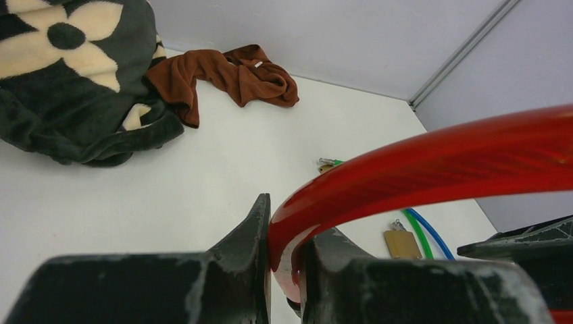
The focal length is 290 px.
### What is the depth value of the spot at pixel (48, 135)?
About 0.326 m

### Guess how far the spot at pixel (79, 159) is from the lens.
About 0.340 m

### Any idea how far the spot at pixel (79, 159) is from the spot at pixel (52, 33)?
About 0.137 m

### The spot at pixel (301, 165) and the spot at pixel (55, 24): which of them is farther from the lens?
The spot at pixel (301, 165)

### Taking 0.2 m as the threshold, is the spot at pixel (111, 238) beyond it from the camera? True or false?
True

